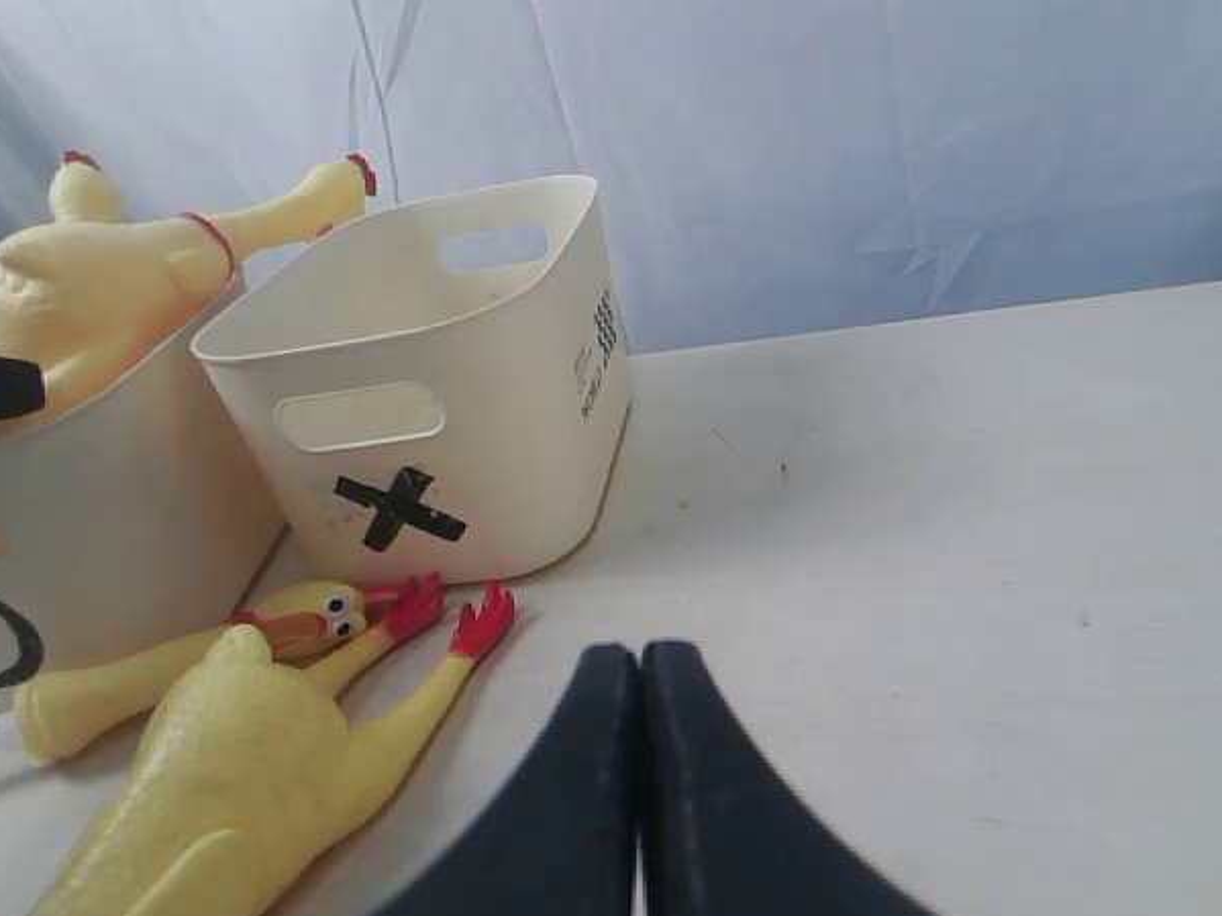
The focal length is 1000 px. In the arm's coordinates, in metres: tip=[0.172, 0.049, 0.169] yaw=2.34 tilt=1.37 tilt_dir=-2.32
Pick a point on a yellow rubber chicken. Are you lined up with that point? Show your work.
Yellow rubber chicken: at (256, 776)
Going straight down, the gripper lands: below the picture
Offset right in the picture ≈ -0.161 m
Offset up in the picture ≈ 0.144 m
Picture right, in the arm's axes = (cos(yaw), sin(yaw)) = (cos(2.34), sin(2.34)) = (-0.696, 0.718)
Picture up, in the arm's axes = (-sin(yaw), cos(yaw)) = (-0.718, -0.696)
Move = offset right · picture right + offset up · picture up = -0.161 · (-0.696, 0.718) + 0.144 · (-0.718, -0.696) = (0.009, -0.216) m
New position = tip + move = (0.172, 0.049) + (0.009, -0.216) = (0.181, -0.167) m
Distance to move = √(0.009² + (-0.216)²) = 0.216 m
Lined up (within 0.02 m)? 0.216 ≥ 0.02, so no
